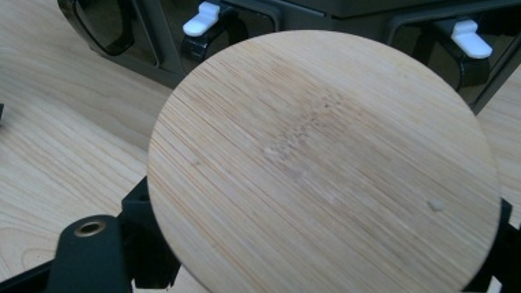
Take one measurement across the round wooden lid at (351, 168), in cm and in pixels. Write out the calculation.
True span ~ 8.0 cm
Opposite edges: (149, 170), (494, 167)
Span in pixels = sqrt((494 - 149)**2 + (170 - 167)**2) = 345 px
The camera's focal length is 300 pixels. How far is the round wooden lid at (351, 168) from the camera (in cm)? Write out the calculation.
Depth = focal length * true span / span in pixels = 300 * 8.0 / 345 = 7.0 cm
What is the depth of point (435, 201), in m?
0.064
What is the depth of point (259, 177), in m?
0.067
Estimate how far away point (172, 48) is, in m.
0.218
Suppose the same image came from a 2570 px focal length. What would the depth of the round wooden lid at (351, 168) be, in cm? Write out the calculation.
Depth = focal length * true span / span in pixels = 2570 * 8.0 / 345 = 59.6 cm
